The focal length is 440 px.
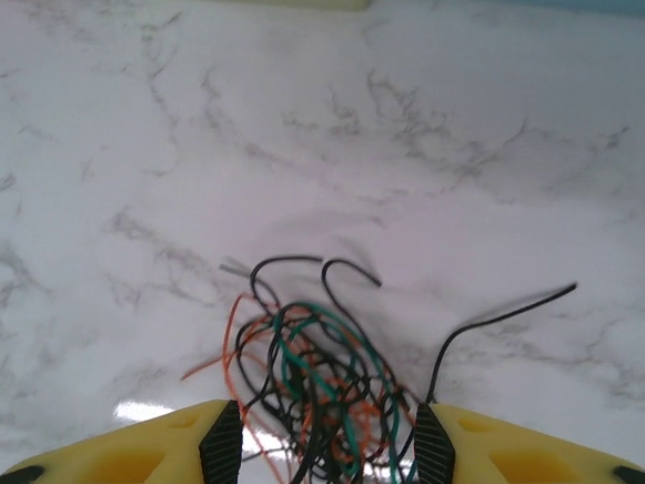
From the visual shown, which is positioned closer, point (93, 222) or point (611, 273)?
point (611, 273)

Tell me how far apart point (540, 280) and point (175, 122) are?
23.7cm

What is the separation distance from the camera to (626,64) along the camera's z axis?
0.241m

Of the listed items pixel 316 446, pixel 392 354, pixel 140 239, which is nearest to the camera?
pixel 316 446

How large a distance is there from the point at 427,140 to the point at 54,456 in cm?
23.3

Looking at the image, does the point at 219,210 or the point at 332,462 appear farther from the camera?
the point at 219,210

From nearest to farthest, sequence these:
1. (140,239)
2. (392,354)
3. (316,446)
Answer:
(316,446), (392,354), (140,239)

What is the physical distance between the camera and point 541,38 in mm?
248

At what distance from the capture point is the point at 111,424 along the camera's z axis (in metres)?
0.275

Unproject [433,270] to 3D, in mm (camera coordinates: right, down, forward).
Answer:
(64, 16, 252)

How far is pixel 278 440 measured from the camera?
0.260m

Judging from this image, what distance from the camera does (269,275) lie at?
0.265 m

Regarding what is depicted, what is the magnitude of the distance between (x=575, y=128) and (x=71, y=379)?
0.342 meters

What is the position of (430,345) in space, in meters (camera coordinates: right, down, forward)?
(0.062, 0.060, 0.251)

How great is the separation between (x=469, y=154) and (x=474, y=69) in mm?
49

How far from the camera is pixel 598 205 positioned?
0.241m

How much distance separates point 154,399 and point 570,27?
1.080ft

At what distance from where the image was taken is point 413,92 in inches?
10.10

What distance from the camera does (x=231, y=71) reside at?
0.892 ft

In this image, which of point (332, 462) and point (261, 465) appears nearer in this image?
point (332, 462)

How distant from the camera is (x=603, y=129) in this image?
0.242m

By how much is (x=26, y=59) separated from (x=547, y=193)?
33.8 cm

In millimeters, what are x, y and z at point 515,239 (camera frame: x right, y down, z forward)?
(109, -2, 246)
